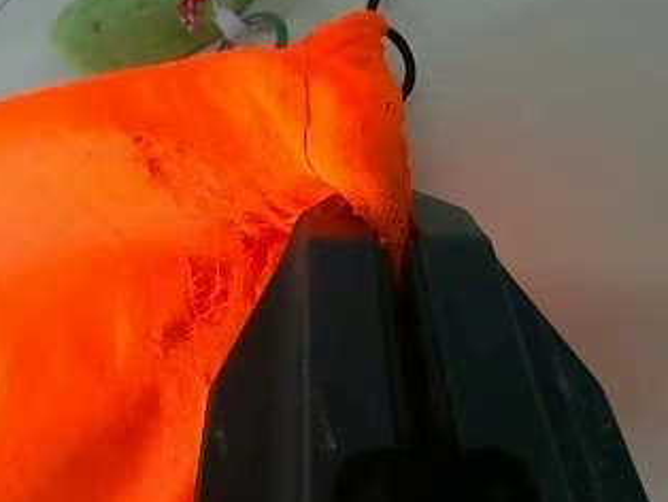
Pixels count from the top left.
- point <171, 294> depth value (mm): 118
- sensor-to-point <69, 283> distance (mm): 129
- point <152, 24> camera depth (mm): 227
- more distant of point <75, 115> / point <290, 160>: point <75, 115>
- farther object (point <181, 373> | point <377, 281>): point <181, 373>
